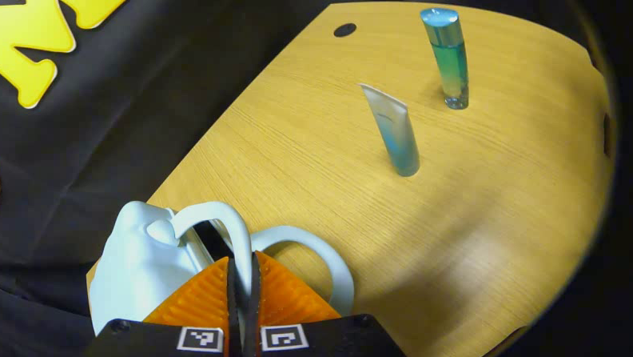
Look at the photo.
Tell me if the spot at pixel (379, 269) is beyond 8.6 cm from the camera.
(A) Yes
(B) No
(A)
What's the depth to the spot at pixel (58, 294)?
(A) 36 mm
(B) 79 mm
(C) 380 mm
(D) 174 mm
(C)
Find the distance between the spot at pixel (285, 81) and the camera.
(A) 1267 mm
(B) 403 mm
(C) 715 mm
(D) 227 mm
(B)
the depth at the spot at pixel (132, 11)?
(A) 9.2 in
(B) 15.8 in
(A)
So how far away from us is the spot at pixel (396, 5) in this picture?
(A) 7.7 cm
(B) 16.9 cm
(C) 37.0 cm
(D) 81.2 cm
(C)
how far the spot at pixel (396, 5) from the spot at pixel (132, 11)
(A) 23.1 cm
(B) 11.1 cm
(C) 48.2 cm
(C)
